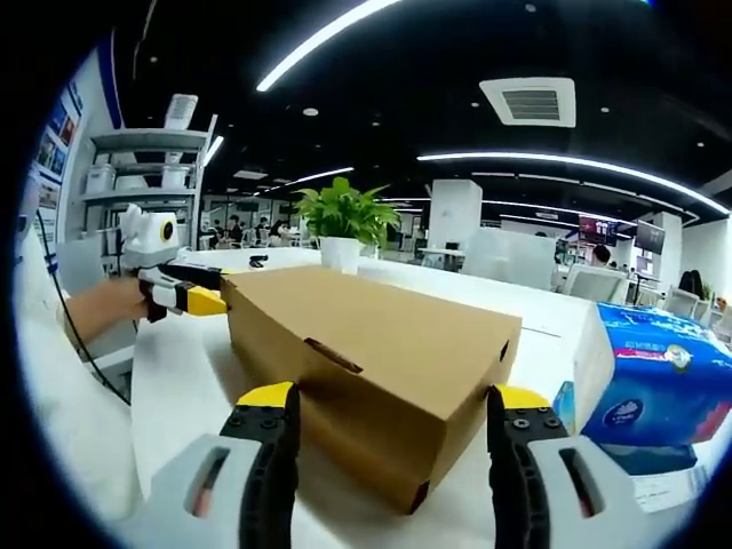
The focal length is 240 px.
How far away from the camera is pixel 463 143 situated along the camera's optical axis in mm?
3263

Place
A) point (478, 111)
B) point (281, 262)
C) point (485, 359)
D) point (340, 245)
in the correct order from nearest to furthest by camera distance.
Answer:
point (485, 359) < point (340, 245) < point (281, 262) < point (478, 111)

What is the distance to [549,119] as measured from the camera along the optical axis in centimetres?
176.7

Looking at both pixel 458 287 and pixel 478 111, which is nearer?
pixel 458 287

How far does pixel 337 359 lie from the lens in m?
0.103

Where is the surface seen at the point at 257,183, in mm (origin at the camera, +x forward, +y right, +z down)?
(4912, -3081, -2310)

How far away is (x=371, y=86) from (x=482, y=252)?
2.402 m

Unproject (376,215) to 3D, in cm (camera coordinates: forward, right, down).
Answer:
(79.7, -2.8, -21.4)

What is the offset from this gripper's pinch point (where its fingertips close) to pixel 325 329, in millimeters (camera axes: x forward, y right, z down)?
(3, -45, -27)

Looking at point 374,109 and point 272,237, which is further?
point 272,237

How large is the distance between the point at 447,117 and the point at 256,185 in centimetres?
460.7

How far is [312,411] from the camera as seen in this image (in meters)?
0.125

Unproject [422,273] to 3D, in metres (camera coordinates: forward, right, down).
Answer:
(1.021, 0.160, -0.021)

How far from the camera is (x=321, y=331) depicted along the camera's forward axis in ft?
0.419

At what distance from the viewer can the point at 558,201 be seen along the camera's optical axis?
435.8 centimetres

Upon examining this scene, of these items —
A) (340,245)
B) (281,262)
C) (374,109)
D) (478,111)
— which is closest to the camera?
(340,245)

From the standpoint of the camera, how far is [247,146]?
3.581 m

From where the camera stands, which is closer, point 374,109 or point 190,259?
point 190,259

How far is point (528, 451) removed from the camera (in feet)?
0.160

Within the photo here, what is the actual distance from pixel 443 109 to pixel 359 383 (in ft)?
10.765

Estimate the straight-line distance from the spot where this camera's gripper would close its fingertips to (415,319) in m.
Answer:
0.039

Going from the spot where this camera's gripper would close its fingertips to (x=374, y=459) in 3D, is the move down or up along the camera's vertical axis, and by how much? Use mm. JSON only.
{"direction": "down", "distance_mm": 36}

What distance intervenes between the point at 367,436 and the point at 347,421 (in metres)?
0.014

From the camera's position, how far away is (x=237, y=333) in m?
0.205

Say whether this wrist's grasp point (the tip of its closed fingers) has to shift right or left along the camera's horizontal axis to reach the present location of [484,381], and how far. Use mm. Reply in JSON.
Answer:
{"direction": "right", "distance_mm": 34}

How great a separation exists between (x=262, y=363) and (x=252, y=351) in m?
0.024

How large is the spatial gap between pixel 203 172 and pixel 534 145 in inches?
163.23
